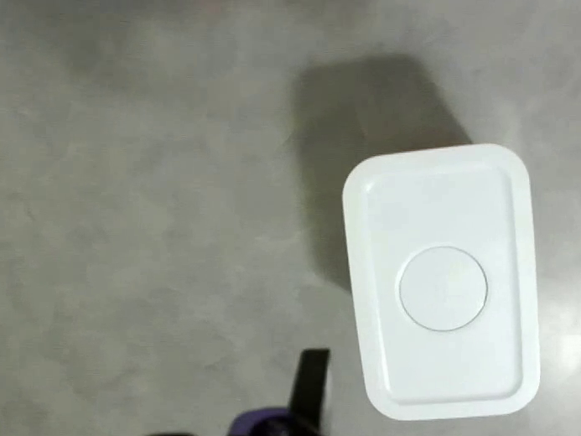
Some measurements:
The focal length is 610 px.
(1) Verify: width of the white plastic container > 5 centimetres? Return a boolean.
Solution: True
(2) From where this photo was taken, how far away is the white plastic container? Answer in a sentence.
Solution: In this image, the depth of the white plastic container is roughly 34.9 centimetres.
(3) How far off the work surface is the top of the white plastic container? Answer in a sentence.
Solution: The top of the white plastic container is 16.9 centimetres above the work surface.
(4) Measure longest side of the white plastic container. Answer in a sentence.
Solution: The longest measurement of the white plastic container is around 16.0 centimetres.
